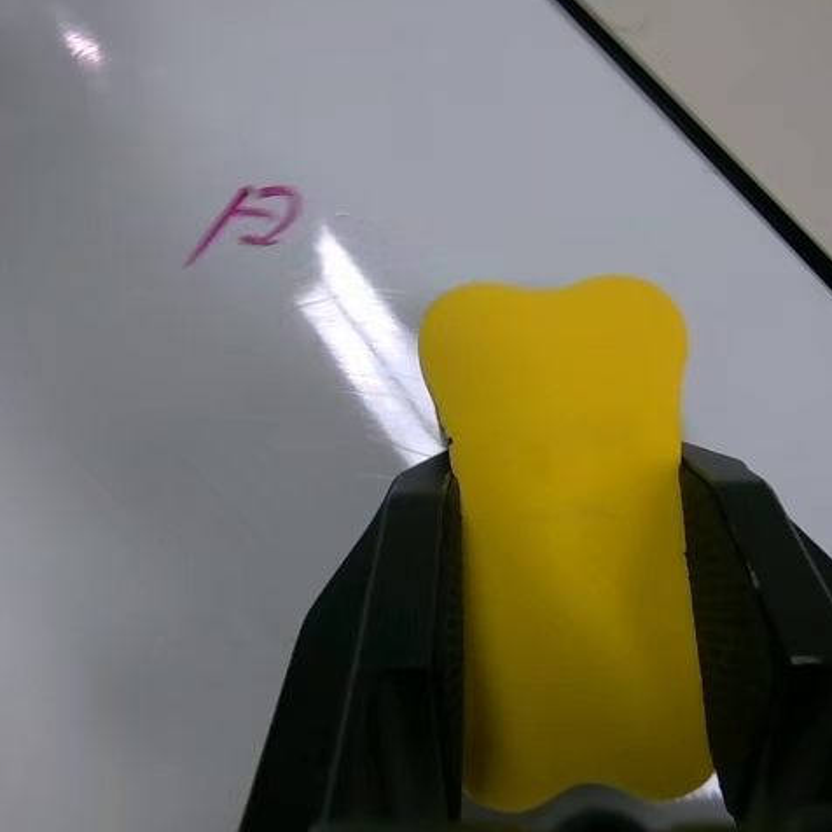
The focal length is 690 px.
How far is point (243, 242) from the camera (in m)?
0.130
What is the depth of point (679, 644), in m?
0.084
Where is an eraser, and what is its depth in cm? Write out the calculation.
Position in the image: (561, 518)
Opposite edges: (549, 289), (579, 783)
Apparent size = √((579 − 549)² + (783 − 289)²) = 495 px
Physical size ≈ 6.6 cm
Depth = focal length × physical size ÷ apparent size = 690 × 6.6 ÷ 495 = 9.2 cm
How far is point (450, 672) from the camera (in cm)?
6.8
